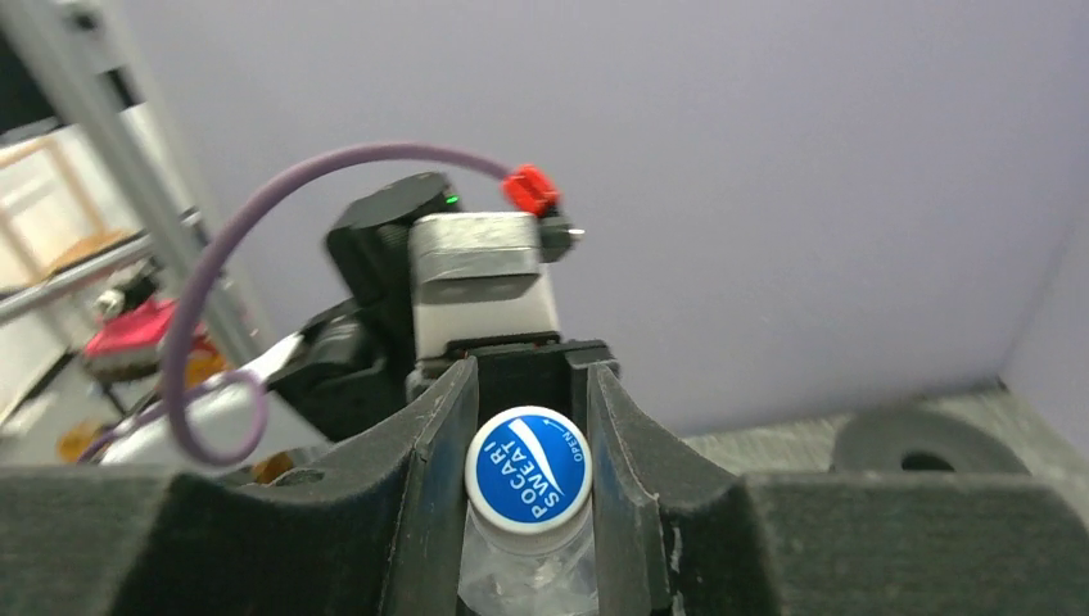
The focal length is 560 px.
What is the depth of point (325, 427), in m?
0.33
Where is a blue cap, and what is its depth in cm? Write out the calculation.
Pixel: (527, 462)
Endpoints: (528, 407), (528, 534)
Size in the image = 534 - 407 = 127 px
Physical size ≈ 2.8 cm
Distance = focal length * physical size / size in the image = 560 * 2.8 / 127 = 12.3 cm
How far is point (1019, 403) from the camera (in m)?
0.76
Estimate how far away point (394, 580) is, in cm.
7.5
